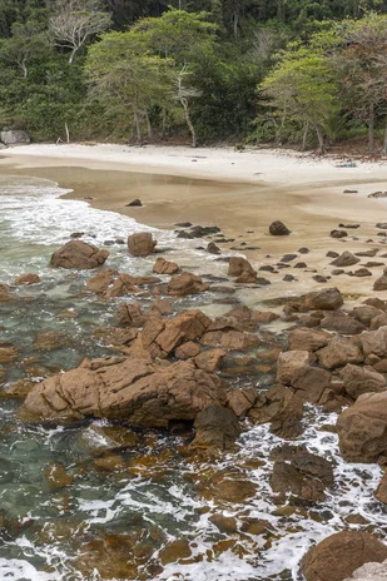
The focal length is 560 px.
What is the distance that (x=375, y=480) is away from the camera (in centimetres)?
497

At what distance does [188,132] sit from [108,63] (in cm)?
887

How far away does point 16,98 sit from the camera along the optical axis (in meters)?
53.2

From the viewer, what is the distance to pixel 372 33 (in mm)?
30723

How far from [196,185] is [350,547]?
72.9 feet

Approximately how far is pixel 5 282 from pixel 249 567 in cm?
867

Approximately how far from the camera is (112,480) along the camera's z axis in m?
5.06

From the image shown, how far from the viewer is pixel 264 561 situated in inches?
160

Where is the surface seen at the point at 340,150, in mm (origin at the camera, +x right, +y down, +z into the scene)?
(9168, -8721, 35056)

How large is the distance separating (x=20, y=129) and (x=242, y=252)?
4344 centimetres

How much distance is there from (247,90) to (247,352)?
1518 inches

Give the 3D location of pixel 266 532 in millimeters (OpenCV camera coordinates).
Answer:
(578, 1930, 4363)

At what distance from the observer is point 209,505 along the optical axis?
15.4ft

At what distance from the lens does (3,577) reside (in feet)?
13.0

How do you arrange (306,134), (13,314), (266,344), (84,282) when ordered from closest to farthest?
(266,344) → (13,314) → (84,282) → (306,134)

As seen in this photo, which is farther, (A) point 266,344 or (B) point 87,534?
(A) point 266,344

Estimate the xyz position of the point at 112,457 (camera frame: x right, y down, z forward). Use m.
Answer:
(-0.80, 1.64, 5.40)

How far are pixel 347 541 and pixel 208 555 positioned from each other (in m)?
1.06

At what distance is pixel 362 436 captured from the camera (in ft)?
17.1

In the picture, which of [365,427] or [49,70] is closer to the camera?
[365,427]

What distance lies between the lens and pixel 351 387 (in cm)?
633

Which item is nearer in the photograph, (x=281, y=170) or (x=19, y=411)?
(x=19, y=411)

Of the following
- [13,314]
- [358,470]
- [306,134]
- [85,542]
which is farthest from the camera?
[306,134]
